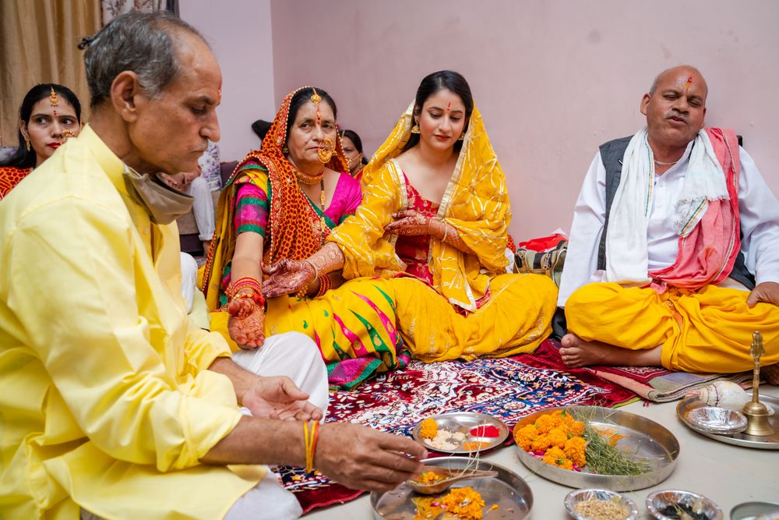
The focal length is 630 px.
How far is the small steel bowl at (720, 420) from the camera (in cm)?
264.8
